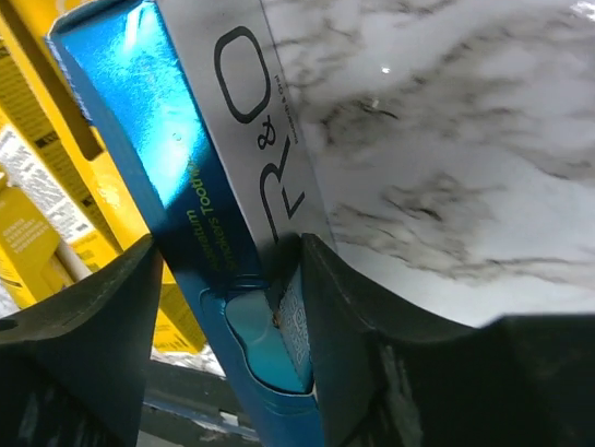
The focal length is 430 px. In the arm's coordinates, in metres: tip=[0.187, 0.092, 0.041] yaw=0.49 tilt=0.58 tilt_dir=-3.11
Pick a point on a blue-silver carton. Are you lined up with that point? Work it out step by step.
Blue-silver carton: at (169, 63)
Where the gripper would land: (231, 243)
Offset right in the picture ≈ -0.002 m
Offset up in the picture ≈ 0.069 m
Picture right, in the arm's axes = (cos(yaw), sin(yaw)) = (cos(0.49), sin(0.49)) = (0.882, 0.471)
Picture up, in the arm's axes = (-sin(yaw), cos(yaw)) = (-0.471, 0.882)
Move = offset right * picture right + offset up * picture up = -0.002 * (0.882, 0.471) + 0.069 * (-0.471, 0.882) = (-0.034, 0.060) m
Target = tip + move = (0.187, 0.092) + (-0.034, 0.060) = (0.153, 0.152) m
Length of the move = sqrt((-0.034)^2 + 0.060^2) = 0.069 m
Lined up (within 0.02 m)? 0.069 >= 0.02, so no
